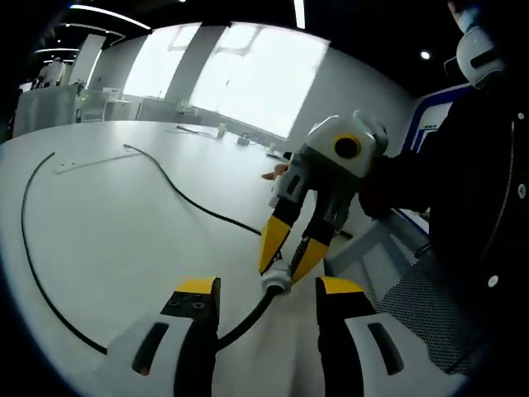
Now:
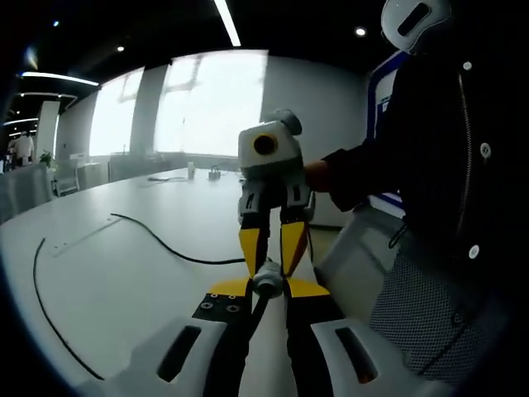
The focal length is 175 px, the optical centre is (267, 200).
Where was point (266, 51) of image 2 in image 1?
[328, 42]
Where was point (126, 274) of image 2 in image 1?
[124, 204]
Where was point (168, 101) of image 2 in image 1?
[217, 61]
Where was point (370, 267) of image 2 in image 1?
[382, 277]
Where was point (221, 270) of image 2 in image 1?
[227, 230]
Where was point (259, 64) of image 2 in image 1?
[317, 51]
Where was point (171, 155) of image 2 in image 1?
[205, 112]
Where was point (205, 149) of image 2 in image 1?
[240, 116]
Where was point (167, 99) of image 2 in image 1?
[216, 59]
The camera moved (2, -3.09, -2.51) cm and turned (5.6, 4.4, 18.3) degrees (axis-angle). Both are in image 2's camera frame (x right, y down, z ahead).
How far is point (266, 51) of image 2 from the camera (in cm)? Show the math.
Same point in image 1: (328, 42)
Lens distortion: too large to triangulate
Depth by eye: about 200.2 cm
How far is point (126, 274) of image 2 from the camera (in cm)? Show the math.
Same point in image 1: (124, 204)
Lens distortion: too large to triangulate
Depth by eye: about 22.6 cm
